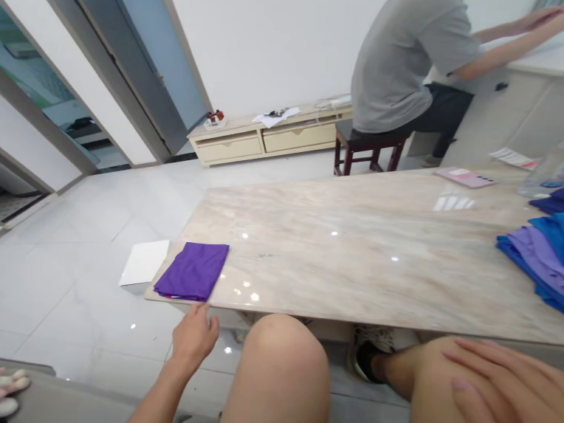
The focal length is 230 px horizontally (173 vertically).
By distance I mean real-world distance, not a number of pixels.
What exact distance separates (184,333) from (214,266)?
25.8 cm

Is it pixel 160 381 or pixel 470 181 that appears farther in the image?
pixel 470 181

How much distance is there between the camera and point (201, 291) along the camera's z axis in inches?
21.71

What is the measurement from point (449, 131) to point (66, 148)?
3.779 m

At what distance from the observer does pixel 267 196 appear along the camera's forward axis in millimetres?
954

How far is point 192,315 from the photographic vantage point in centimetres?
45.8

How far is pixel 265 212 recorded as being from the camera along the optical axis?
85.7 centimetres

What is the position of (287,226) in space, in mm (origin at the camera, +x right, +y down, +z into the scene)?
(11, 66, 773)

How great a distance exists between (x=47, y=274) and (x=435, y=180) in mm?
2254

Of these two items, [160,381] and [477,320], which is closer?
[160,381]

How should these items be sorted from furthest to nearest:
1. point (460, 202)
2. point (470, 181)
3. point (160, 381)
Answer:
point (470, 181) → point (460, 202) → point (160, 381)

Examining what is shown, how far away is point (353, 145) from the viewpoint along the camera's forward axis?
1.345 m

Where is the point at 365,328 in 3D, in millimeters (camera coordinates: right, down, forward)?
(230, 449, 716)

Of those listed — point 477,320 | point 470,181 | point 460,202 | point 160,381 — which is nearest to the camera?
point 160,381

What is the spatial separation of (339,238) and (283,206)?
26.4 centimetres

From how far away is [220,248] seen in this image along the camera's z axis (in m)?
0.694

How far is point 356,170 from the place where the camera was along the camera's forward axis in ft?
6.699

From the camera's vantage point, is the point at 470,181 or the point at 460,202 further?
the point at 470,181

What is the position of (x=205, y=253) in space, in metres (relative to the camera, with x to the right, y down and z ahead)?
(-0.237, 0.176, 0.674)

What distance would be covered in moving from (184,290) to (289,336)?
355 millimetres

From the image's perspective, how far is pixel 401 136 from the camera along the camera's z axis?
4.422 feet

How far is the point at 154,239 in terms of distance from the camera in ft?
4.746

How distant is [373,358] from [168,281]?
1.900 ft
